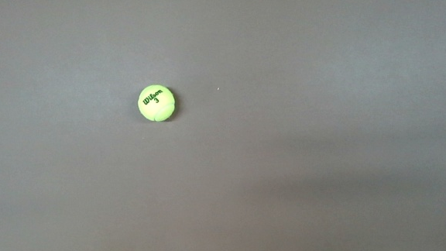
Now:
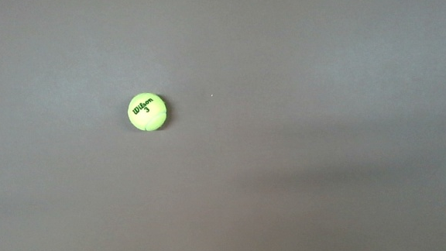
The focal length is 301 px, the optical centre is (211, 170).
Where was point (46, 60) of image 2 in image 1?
[61, 52]
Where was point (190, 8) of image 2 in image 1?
[199, 5]
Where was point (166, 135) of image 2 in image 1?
[174, 127]
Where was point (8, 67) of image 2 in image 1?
[25, 59]
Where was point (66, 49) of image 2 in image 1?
[81, 42]
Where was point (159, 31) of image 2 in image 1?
[169, 27]
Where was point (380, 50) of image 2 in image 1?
[380, 48]
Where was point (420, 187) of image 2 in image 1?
[418, 181]
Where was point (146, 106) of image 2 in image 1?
[156, 97]
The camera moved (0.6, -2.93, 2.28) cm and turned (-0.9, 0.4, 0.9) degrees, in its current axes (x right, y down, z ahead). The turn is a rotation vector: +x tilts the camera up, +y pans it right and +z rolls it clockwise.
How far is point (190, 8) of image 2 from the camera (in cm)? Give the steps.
Match in image 1: (199, 5)
Lens distortion: small
Without the rotation = (199, 5) rotated by (0.9, -0.4, -0.9) degrees = (194, -1)
Parallax in y = -1 − 8 = -9 px, too small to triangulate
Depth by eye ≈ 54.4 cm
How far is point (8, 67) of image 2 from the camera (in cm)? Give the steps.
Match in image 1: (25, 59)
Lens distortion: small
Without the rotation = (25, 59) rotated by (0.9, -0.4, -0.9) degrees = (19, 56)
Parallax in x = 19 − 8 = 11 px
Pixels from centre = 19 − 211 = -192 px
Depth = (focal length × move right − pixels from centre × move ahead) ÷ parallax = (301 × 0.6 − (-192) × 2.28) ÷ 11 = (180.6 − (-437.76)) ÷ 11 = 618.36 ÷ 11 = 56.2 cm
